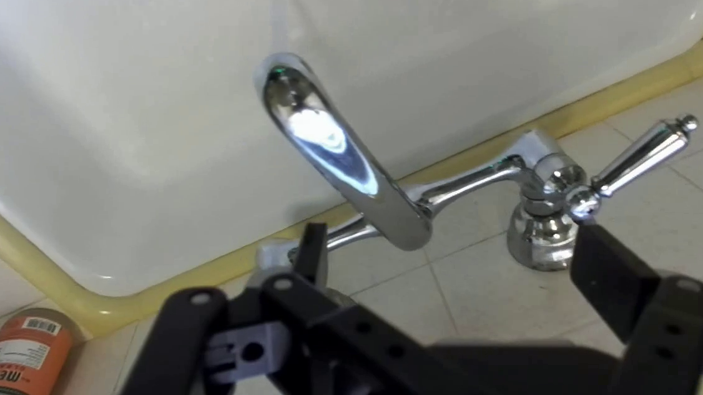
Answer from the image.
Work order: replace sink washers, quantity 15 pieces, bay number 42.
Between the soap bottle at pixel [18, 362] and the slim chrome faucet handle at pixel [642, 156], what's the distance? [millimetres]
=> 556 mm
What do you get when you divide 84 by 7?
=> Dividing 84 by 7 gives 12.
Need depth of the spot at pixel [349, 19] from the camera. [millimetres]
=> 554 mm
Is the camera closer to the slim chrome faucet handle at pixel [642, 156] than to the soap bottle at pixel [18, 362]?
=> yes
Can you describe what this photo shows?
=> A shiny chrome bridge-style faucet stands on a pale tiled counter, with its spout reaching over a white sink that has a yellowish border. The dark parts of a gripper come in from the bottom, and part of an orange container with a printed label shows at the lower left.
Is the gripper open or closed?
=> The gripper is open, with a wide gap between its two dark fingers.
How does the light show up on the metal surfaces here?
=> It makes bright, glaring reflections on the chrome, most strongly on the spout.
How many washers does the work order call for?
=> The work order calls for 15 washers.
